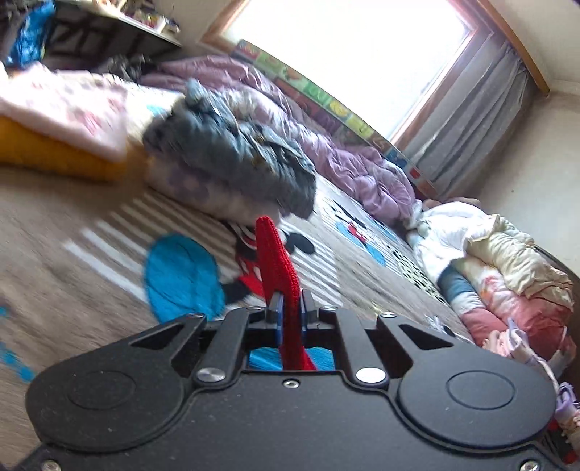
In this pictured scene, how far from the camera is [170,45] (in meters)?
1.380

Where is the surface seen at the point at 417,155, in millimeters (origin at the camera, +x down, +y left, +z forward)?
(-560, -907, 1729)

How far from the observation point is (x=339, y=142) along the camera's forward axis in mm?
1674

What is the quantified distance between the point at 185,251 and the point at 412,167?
6.086 feet

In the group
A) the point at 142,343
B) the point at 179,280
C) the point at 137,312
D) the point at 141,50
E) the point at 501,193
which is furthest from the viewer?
the point at 501,193

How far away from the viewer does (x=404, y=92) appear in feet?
5.399

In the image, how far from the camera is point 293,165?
38.1 centimetres

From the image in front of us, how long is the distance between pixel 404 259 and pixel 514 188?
1.363 m

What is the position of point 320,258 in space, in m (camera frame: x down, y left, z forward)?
(0.045, -0.050, 0.471)

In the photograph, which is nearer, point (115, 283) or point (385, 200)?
point (115, 283)

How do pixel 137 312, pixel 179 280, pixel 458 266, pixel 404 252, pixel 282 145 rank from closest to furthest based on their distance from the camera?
pixel 137 312
pixel 179 280
pixel 282 145
pixel 458 266
pixel 404 252

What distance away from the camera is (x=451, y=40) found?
141.4cm

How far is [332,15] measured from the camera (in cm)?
140.0

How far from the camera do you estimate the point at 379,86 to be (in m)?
1.632

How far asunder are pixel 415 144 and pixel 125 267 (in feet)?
6.425

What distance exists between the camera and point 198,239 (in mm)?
292

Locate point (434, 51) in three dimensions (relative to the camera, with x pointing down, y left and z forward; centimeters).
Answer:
(-138.1, -108.3, 148.2)

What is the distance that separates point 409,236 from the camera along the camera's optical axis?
141.8 centimetres

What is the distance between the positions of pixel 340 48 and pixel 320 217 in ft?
4.910

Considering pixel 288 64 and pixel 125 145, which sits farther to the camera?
pixel 288 64

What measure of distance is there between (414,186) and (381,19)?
4.256 ft

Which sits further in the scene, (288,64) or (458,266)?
(288,64)

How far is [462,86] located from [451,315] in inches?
67.71
